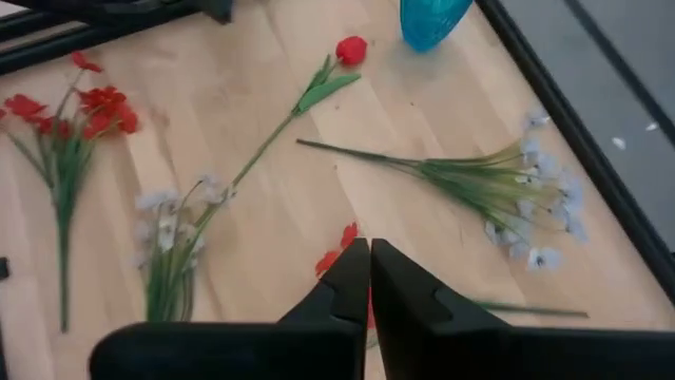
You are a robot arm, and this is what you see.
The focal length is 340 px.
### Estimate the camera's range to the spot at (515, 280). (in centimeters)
40.7 cm

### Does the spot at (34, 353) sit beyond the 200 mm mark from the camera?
yes

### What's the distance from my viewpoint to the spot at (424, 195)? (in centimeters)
43.2 cm

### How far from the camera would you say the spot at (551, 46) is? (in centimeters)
157.3 cm

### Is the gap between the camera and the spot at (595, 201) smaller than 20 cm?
no

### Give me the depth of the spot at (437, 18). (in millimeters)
413 mm

